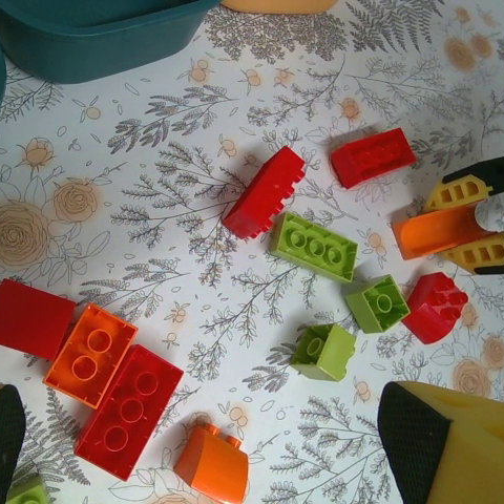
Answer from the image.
1. Along the image's horizontal, which way should someone push the green brick at column 322, row 351 to move it toward the long red brick at column 129, row 412, right or left?
a: left b: right
a: left
2. Which direction should a lid resting on the long red brick at column 129, row 412 be shifted in the image to cover the green brick at column 322, row 351 instead, right or left?
a: left b: right
b: right
